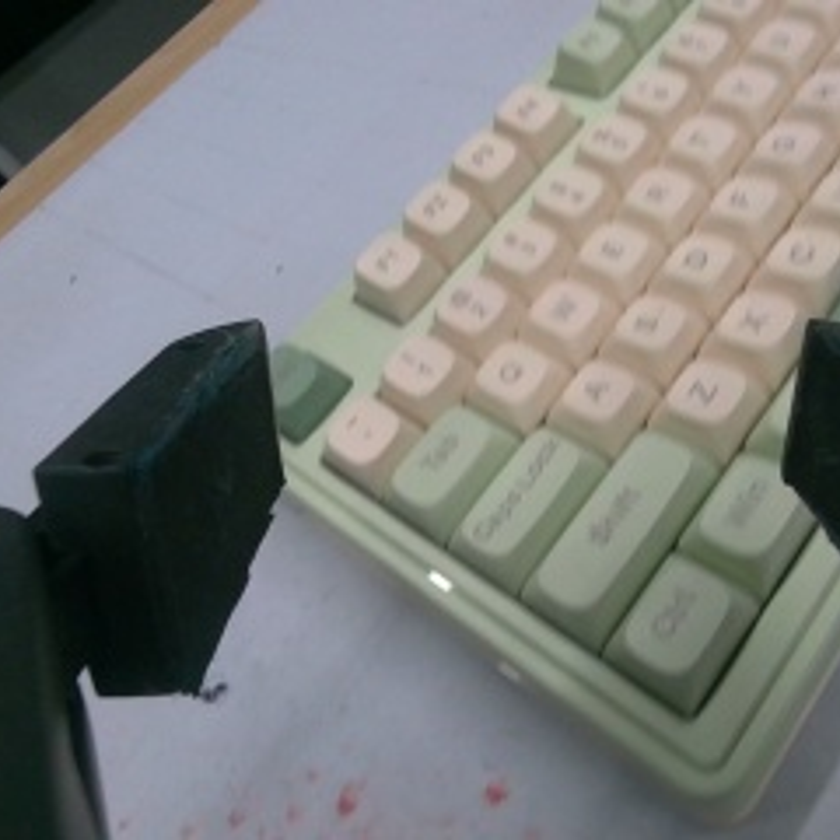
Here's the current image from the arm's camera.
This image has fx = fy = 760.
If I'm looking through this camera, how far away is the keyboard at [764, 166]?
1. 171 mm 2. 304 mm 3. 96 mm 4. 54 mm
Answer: 1
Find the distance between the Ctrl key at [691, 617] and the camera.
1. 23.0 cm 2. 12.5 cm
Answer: 2
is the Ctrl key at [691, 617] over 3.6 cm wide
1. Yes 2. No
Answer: 2
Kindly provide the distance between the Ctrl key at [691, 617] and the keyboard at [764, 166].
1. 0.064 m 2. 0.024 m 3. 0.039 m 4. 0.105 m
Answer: 4
